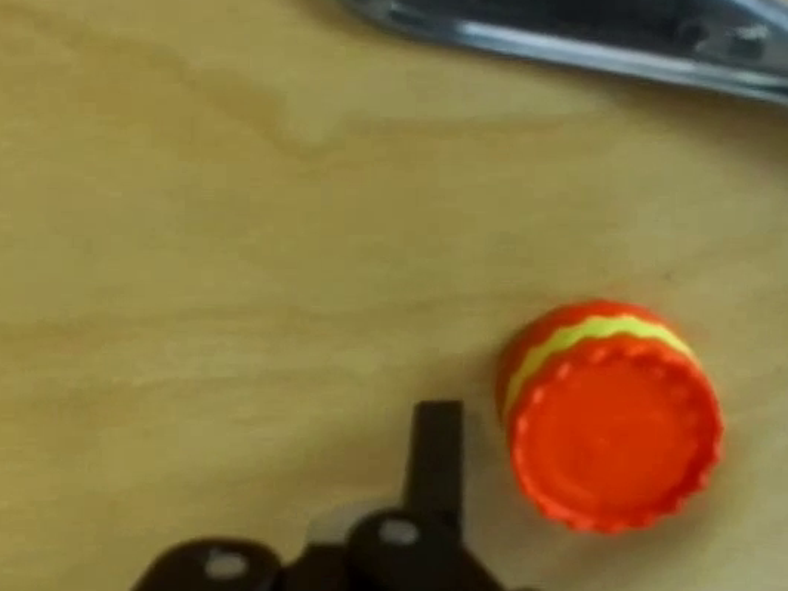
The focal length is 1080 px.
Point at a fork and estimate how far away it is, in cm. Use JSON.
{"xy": [773, 59], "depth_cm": 14.8}
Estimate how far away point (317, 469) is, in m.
0.174
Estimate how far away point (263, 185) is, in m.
0.153
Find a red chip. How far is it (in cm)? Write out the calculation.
Pixel: (620, 436)
Endpoints: (584, 301), (637, 529)
Apparent span = sqrt((637 - 584)^2 + (529 - 301)^2) = 234 px
Real span ≈ 3.5 cm
Depth = focal length * real span / apparent span = 1080 * 3.5 / 234 = 16.2 cm
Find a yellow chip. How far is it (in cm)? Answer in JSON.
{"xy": [620, 330], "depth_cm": 15.7}
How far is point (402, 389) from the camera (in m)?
0.170
